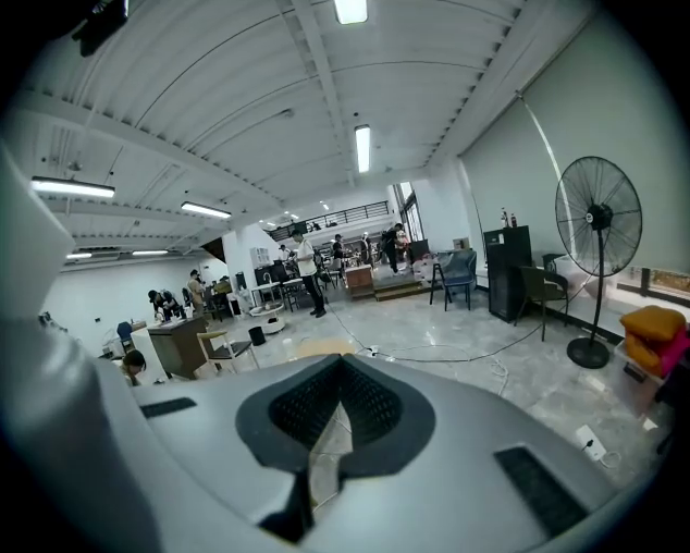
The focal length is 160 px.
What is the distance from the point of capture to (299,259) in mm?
3070

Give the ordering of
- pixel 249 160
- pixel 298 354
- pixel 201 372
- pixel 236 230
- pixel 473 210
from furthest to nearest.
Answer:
1. pixel 236 230
2. pixel 473 210
3. pixel 249 160
4. pixel 201 372
5. pixel 298 354

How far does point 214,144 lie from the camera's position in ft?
4.60

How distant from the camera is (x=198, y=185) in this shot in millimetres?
2050

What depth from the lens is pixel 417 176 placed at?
135.40 inches

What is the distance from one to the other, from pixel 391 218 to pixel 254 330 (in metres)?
4.53

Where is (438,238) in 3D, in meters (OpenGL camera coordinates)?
(2.403, 0.963, -3.880)

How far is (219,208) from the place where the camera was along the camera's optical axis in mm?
3111

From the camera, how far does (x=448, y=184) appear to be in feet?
9.04

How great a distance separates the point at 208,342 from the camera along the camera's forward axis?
5.409 ft

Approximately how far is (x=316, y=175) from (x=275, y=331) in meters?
3.14

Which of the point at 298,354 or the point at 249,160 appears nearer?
the point at 298,354

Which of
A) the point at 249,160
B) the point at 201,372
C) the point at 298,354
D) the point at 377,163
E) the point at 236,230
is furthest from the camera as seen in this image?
the point at 236,230

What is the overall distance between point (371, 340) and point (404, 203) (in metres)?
4.34

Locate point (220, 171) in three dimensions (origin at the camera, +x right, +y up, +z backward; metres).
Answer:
(-1.891, 1.591, -1.880)

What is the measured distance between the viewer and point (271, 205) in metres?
3.59

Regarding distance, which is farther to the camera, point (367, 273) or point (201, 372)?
point (367, 273)

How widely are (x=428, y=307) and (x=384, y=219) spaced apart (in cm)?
313.9

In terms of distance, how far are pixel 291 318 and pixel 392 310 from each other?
2.13 metres

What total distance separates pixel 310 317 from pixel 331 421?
248.1 centimetres

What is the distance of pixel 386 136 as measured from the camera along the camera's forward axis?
2.16 meters

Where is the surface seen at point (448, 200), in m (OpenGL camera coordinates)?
(2.183, 1.577, -2.946)

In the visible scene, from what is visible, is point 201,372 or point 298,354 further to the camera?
point 201,372
